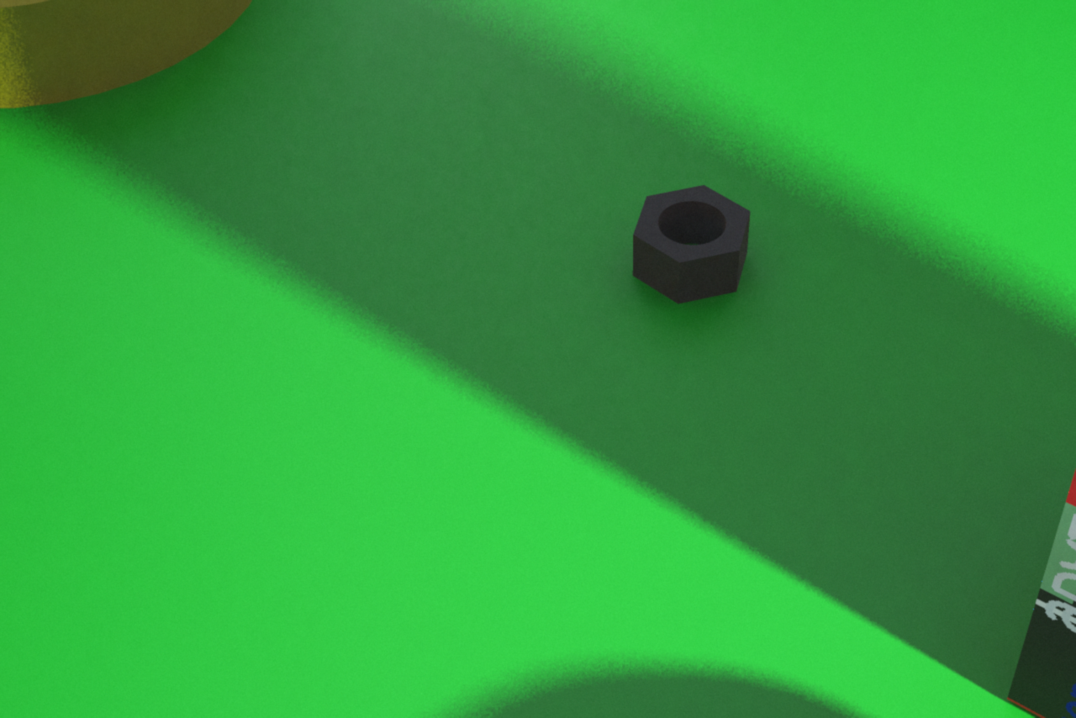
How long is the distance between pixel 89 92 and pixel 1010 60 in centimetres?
19.4

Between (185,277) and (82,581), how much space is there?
0.07m

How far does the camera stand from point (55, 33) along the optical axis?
0.34 m

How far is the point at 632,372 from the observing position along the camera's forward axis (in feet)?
0.93

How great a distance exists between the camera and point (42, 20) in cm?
33.2

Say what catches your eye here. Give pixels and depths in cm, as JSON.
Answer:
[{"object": "nut", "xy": [691, 226], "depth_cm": 30.4}]

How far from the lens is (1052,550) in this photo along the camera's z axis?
0.21 m

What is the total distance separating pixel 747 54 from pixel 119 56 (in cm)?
13.3

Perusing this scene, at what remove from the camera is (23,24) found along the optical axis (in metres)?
0.33

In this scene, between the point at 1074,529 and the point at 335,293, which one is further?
the point at 335,293

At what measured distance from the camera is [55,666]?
0.800 ft

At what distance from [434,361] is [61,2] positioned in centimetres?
11.5

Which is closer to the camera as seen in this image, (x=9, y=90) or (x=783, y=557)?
(x=783, y=557)

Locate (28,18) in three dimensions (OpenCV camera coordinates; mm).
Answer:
(-103, -69, 331)

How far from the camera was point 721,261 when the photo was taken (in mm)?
290

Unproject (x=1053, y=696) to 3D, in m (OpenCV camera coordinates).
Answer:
(0.071, 0.047, 0.227)

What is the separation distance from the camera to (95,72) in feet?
1.13

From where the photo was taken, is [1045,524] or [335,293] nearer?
[1045,524]
